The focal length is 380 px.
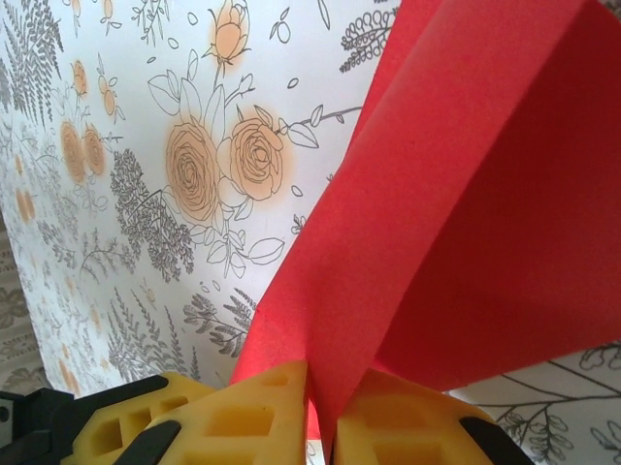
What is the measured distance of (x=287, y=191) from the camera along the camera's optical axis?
0.115 m

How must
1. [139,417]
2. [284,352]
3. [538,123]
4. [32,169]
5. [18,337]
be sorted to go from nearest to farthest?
[538,123] < [284,352] < [139,417] < [32,169] < [18,337]

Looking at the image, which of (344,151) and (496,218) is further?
(344,151)

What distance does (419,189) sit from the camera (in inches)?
2.45

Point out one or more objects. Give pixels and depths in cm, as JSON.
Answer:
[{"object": "red paper", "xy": [466, 223], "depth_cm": 7.1}]

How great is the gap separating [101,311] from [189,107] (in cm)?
20.9

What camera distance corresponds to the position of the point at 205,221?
15.1 centimetres

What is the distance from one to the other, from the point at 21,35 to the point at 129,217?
0.178m

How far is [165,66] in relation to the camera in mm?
146

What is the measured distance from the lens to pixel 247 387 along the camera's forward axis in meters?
0.074

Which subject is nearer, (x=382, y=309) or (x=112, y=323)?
(x=382, y=309)

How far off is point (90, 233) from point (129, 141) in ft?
0.354

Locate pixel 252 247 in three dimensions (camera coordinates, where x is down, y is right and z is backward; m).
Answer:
(0.005, -0.021, -0.133)

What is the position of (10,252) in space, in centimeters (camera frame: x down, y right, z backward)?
(3.2, -47.4, -58.5)

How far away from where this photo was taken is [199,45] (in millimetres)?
128

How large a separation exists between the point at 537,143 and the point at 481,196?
0.012 meters

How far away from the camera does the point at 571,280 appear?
0.216 feet

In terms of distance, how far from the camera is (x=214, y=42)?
122 mm
